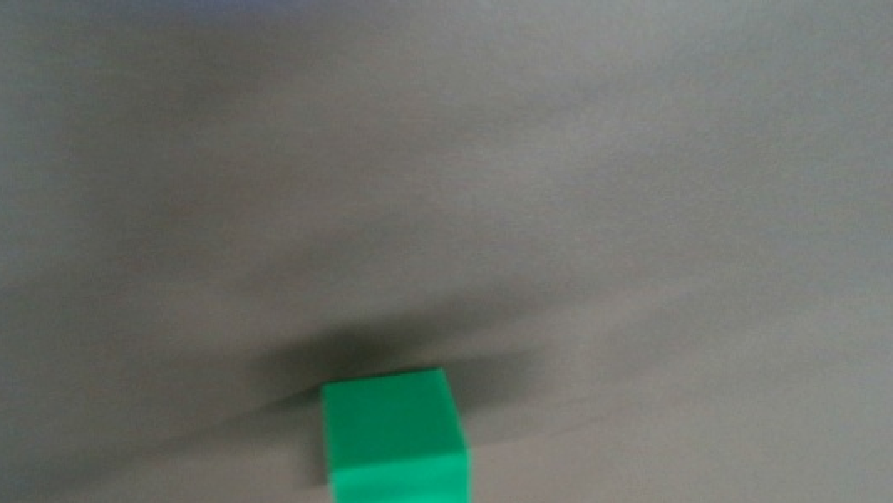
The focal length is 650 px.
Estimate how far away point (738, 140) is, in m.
0.171
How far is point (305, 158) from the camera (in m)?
0.161
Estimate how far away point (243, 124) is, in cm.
15.6
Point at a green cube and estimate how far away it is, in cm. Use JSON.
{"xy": [397, 463], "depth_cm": 16.1}
